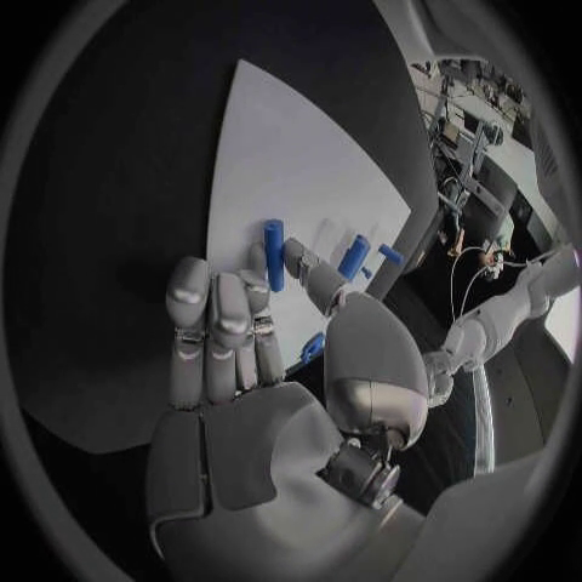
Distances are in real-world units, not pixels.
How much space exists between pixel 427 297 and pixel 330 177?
3.250 m

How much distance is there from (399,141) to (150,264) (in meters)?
0.268

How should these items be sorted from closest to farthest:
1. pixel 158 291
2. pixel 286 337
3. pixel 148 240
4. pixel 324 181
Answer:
pixel 148 240 < pixel 158 291 < pixel 324 181 < pixel 286 337

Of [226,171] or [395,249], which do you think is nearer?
[226,171]

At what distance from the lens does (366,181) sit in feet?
0.481

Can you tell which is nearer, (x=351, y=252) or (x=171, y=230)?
(x=171, y=230)

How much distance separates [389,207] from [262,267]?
21.5 centimetres

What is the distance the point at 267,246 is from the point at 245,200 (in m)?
0.033

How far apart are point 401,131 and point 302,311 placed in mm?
236

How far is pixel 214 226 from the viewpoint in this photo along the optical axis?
0.095 m

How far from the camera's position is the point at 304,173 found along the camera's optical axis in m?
0.108

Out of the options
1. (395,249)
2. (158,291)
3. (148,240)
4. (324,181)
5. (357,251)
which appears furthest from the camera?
(395,249)

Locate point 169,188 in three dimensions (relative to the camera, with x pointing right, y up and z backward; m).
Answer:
(-0.065, 0.045, -0.070)

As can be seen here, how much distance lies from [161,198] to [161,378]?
172 millimetres

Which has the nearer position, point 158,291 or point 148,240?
point 148,240

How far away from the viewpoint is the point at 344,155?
0.376 feet

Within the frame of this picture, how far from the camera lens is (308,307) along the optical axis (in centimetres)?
24.3

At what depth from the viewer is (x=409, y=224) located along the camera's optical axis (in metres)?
0.328

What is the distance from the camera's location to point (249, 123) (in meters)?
0.069

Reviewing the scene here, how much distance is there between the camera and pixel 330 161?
11.2 centimetres

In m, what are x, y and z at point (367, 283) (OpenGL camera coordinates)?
(0.198, 0.014, -0.369)

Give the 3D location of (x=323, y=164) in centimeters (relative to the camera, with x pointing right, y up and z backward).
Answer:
(2.8, 7.8, -11.0)

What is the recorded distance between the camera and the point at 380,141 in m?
0.125
